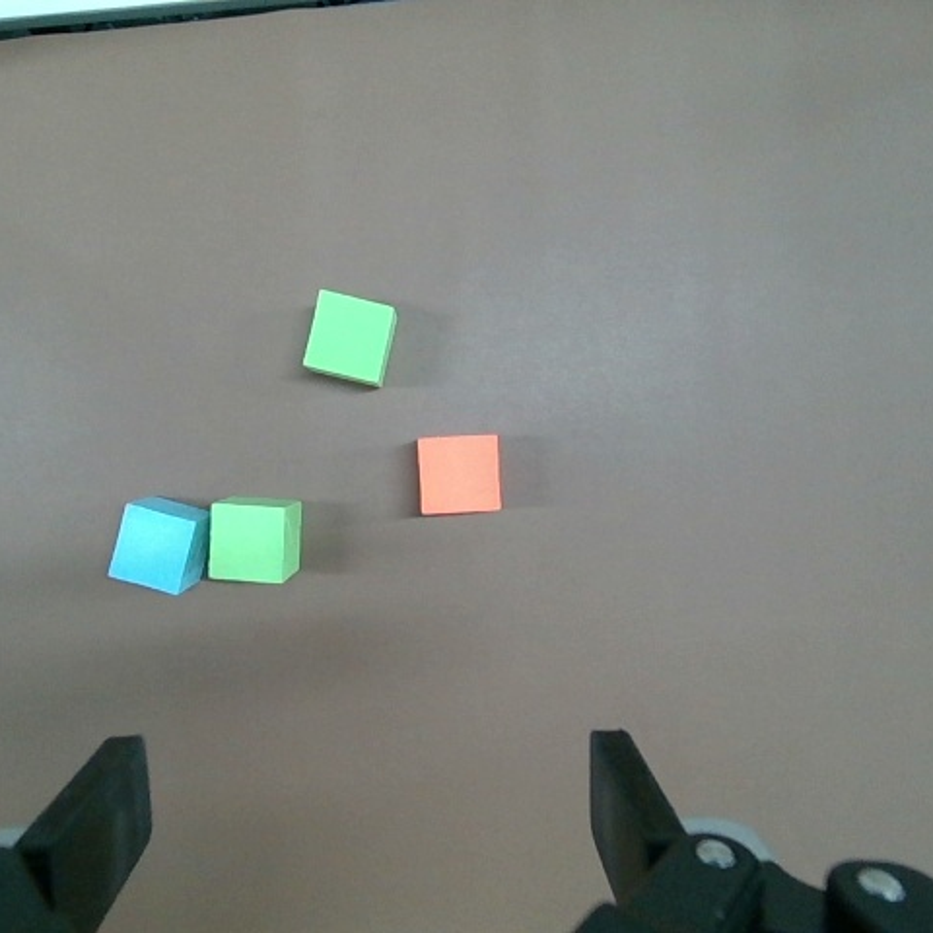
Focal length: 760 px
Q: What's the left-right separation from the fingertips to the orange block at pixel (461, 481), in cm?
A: Maybe 4.7 centimeters to the right.
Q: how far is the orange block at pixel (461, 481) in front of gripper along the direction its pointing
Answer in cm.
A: 42.5 centimeters or so.
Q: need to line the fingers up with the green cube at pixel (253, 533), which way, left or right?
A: Left for the green cube at pixel (253, 533).
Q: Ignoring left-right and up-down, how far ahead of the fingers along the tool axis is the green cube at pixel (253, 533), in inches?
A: 16.8 inches ahead.
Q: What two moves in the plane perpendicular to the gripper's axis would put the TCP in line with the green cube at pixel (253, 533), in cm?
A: Move the gripper 11.6 centimeters to the left and 4.0 centimeters down.
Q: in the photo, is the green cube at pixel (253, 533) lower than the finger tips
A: No.
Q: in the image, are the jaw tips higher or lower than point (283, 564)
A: In the image, the jaw tips appear lower than point (283, 564).
